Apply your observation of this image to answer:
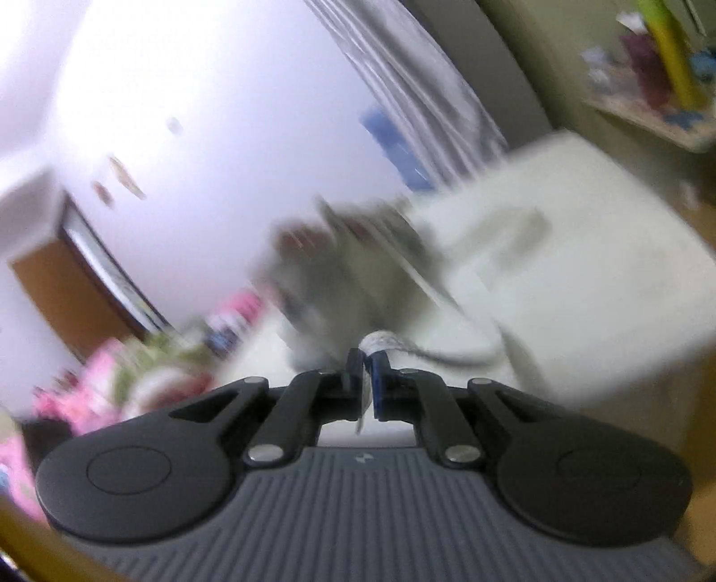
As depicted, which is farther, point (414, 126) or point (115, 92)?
point (115, 92)

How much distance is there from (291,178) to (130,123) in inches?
47.71

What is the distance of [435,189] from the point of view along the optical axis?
1175mm

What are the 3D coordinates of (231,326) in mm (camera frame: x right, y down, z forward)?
(-411, 142, 977)

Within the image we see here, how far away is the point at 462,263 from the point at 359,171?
4.275 feet

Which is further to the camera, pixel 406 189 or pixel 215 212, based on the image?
pixel 215 212

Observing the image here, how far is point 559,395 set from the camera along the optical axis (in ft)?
0.47

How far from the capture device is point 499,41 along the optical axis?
0.90 m

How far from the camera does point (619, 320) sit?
0.483 feet

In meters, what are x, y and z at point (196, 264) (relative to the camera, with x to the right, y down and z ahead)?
(-1.149, -0.106, 2.097)

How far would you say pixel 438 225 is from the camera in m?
0.41

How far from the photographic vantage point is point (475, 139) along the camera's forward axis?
0.77 m

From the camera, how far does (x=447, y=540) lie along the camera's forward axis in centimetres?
3.4

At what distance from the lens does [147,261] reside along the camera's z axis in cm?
221.5

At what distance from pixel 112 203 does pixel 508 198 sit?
2663mm

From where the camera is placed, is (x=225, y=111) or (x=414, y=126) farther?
(x=225, y=111)

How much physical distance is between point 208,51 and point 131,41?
2.203ft
